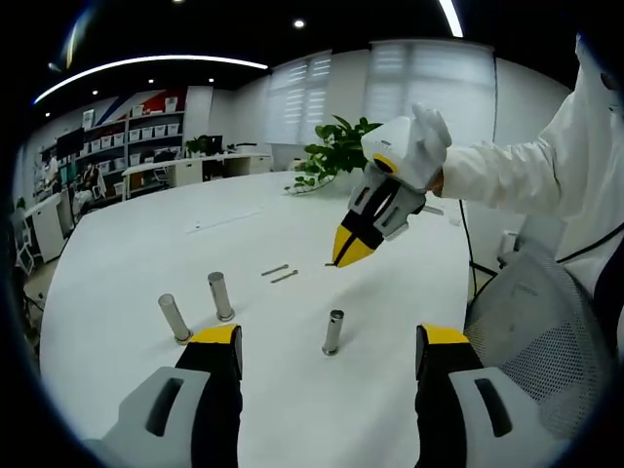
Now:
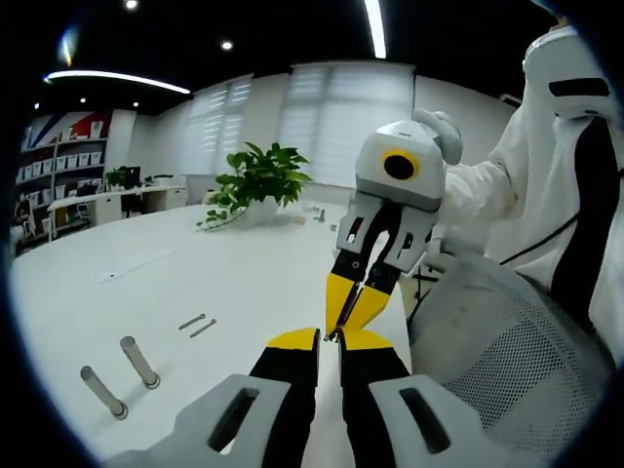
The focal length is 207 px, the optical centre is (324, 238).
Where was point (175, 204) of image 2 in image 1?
[259, 170]
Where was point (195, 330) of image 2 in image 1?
[276, 277]
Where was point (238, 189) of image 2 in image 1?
[326, 159]
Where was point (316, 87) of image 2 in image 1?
[398, 64]
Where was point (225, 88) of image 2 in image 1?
[304, 63]
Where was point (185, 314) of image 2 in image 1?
[268, 264]
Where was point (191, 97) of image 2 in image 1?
[270, 71]
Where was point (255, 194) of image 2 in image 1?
[343, 165]
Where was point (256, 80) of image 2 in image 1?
[336, 56]
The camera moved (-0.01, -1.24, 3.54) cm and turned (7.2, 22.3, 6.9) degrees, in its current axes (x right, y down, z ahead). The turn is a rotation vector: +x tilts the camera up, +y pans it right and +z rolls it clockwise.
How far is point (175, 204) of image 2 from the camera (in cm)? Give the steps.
Match in image 1: (259, 170)
Lens distortion: too large to triangulate
Depth ≈ 257.8 cm
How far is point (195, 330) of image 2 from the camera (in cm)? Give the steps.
Match in image 1: (276, 277)
Lens distortion: too large to triangulate
Depth ≈ 23.2 cm
